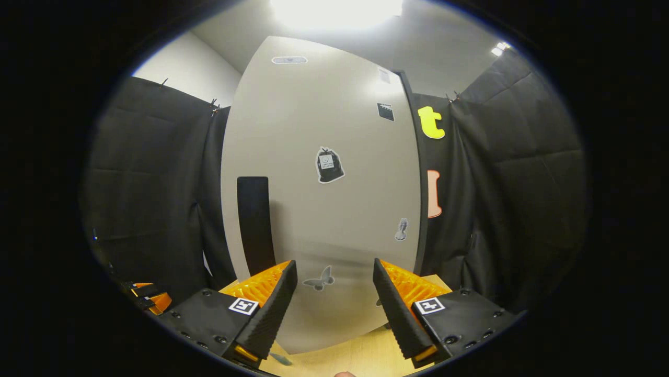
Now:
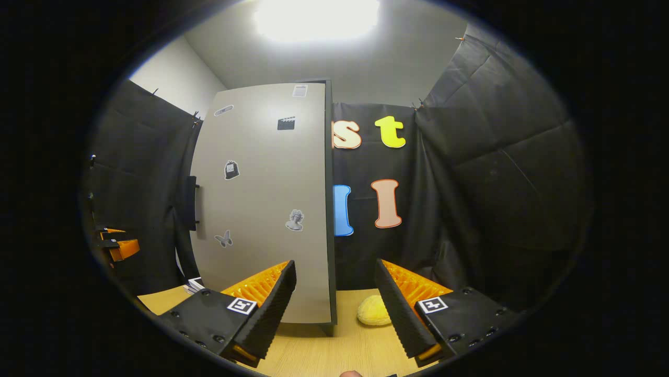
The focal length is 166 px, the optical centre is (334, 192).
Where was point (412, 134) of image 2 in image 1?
[449, 126]
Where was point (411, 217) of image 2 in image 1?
[448, 207]
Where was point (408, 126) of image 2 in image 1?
[446, 118]
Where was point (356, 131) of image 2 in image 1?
hidden
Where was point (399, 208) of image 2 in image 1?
[440, 198]
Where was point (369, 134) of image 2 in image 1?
hidden
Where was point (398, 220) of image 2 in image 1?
[439, 210]
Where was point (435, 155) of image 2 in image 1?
[473, 149]
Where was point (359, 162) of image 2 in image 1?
hidden
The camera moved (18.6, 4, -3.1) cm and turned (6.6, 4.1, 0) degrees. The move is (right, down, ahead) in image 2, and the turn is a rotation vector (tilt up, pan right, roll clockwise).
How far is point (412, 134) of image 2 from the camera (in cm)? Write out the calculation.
Same point in image 1: (449, 126)
Lens distortion: too large to triangulate
Depth by eye ~ 99.1 cm
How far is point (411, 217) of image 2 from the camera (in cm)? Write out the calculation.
Same point in image 1: (448, 207)
Lens distortion: too large to triangulate
Depth by eye ~ 90.0 cm
